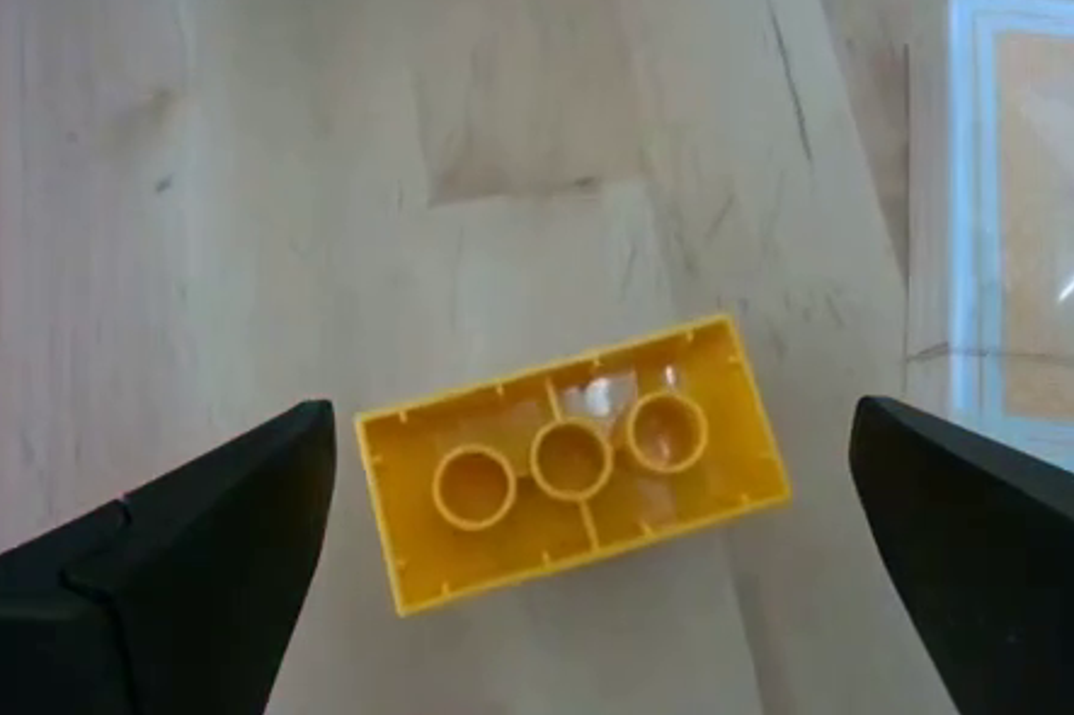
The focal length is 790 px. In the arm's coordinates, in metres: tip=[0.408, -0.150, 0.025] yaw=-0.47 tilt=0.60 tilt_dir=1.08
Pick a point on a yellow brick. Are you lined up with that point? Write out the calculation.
Yellow brick: at (570, 459)
Where the gripper would land if lowered straight down: (590, 438)
Offset right in the picture ~ -0.003 m
Offset up in the picture ~ -0.003 m
Picture right, in the arm's axes = (cos(yaw), sin(yaw)) = (cos(-0.47), sin(-0.47)) = (0.892, -0.453)
Picture up, in the arm's axes = (-sin(yaw), cos(yaw)) = (0.453, 0.892)
Move = offset right * picture right + offset up * picture up = -0.003 * (0.892, -0.453) + (-0.003) * (0.453, 0.892) = (-0.004, -0.001) m
Target = tip + move = (0.408, -0.150) + (-0.004, -0.001) = (0.404, -0.151) m
Distance to move = sqrt((-0.004)**2 + (-0.001)**2) = 0.004 m
Lined up (within 0.02 m)? 0.004 < 0.02, so yes
